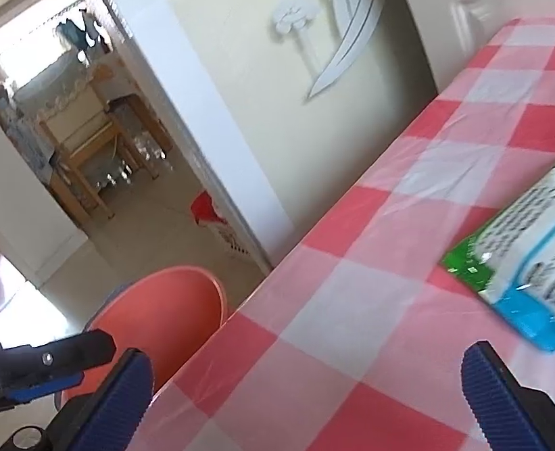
What's the range from the camera to pixel <516, 192>? [m] A rough figure will do. Return JSON.
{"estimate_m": 0.20}

How far is it from pixel <303, 178> over to pixel <376, 434>? [m] A rough figure will do. Return JSON.
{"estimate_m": 0.43}

Along the viewing direction, how far away is pixel <145, 69>? [m] A rough figure will do. Return JSON.
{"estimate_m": 0.37}

Along the viewing direction, how far away is pixel <303, 178>? [m] A rough figure will do. Return JSON.
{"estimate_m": 0.55}

Is pixel <432, 303> nearer to the camera than pixel <58, 105>, or the other way round? Return JSON.
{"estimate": "pixel <432, 303>"}

I want to know how far pixel <376, 434> is from the camera. [m] A rough figure will do. Return JSON.
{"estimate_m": 0.14}

From pixel <432, 303>, how far is pixel <28, 388>? [m] A rough figure will do. Return JSON.
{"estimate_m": 0.19}

